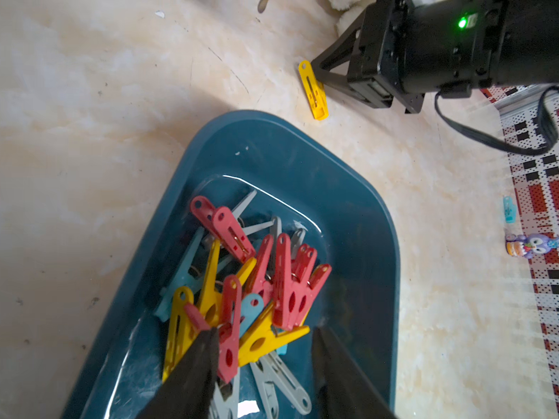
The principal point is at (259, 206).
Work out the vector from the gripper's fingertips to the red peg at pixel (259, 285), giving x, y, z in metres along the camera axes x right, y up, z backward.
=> -0.003, 0.002, -0.061
